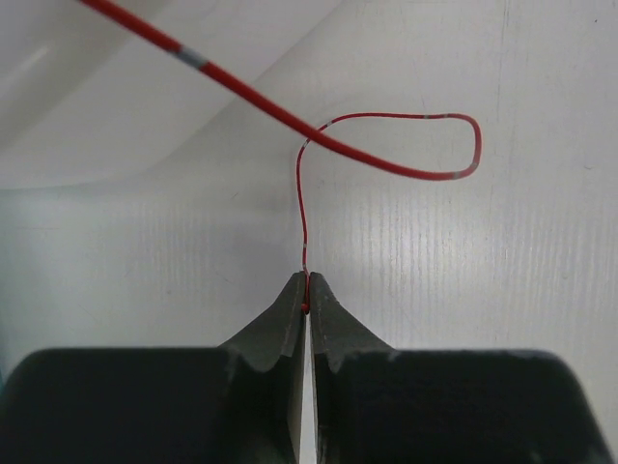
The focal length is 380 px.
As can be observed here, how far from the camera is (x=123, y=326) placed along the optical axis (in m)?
0.20

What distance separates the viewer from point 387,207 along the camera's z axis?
18.8 centimetres

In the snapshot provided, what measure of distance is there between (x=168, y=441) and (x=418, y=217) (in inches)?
6.86

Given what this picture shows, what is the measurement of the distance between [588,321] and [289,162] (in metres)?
0.17

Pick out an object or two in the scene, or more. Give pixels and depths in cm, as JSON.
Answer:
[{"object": "worktop", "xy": [502, 290], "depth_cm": 18.8}]

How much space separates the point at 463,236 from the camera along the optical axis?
0.614 ft

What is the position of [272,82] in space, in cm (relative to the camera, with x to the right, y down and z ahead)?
(-1.2, -7.4, 18.2)

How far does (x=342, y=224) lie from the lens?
18.9 cm

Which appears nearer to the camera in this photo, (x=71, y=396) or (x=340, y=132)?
(x=71, y=396)

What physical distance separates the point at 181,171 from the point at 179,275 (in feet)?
0.17

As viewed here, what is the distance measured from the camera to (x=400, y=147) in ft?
0.61

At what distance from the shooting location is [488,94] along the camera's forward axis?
0.596 feet

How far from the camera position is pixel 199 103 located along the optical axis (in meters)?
0.18

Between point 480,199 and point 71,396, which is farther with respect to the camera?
point 480,199

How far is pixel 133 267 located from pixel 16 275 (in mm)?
60

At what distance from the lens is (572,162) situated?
0.599 feet

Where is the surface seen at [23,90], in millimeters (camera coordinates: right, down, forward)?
(-130, -71, 185)
